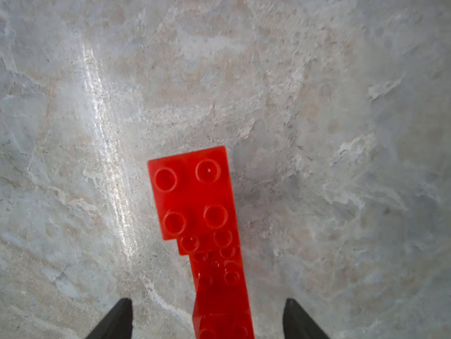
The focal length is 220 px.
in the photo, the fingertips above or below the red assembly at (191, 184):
Below.
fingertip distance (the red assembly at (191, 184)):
5.2cm.
